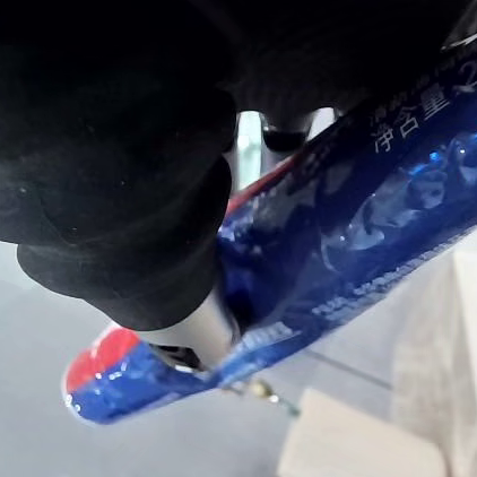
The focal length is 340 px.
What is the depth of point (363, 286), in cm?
8.9
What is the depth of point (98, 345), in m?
0.13
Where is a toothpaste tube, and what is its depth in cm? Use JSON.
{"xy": [414, 167], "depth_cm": 7.3}
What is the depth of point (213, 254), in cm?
7.5
